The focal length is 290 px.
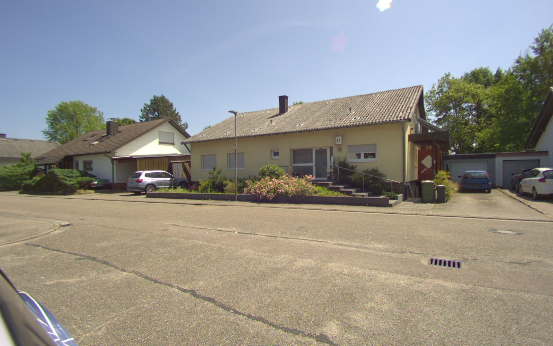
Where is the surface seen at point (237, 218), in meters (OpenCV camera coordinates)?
(-1.27, 1.64, 10.55)

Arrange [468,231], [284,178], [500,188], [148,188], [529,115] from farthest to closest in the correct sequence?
1. [529,115]
2. [500,188]
3. [148,188]
4. [284,178]
5. [468,231]

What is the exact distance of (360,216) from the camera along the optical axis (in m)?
11.1

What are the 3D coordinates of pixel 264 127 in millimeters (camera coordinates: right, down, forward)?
(-565, -3197, 21447)

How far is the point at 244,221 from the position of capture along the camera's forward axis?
32.1 ft

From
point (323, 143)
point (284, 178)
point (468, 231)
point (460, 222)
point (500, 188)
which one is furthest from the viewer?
point (500, 188)

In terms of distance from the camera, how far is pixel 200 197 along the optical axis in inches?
658

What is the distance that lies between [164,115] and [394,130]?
4954 centimetres

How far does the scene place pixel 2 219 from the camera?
1110 centimetres

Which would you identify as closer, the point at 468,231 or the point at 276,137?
the point at 468,231

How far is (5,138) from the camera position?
4432 centimetres

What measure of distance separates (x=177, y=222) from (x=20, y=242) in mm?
4027

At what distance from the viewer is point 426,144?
1826 cm

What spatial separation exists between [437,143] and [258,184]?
10830mm

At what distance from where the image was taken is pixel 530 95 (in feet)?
120

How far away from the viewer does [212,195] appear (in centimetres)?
2032

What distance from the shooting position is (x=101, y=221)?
10.5 meters

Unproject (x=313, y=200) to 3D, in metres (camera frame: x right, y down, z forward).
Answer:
(2.00, 1.33, 13.82)

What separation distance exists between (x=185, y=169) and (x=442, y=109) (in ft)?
169

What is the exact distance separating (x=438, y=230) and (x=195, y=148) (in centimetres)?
1922

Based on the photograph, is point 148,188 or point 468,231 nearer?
point 468,231

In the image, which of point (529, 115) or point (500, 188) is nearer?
point (500, 188)

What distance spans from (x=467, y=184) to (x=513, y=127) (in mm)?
20914
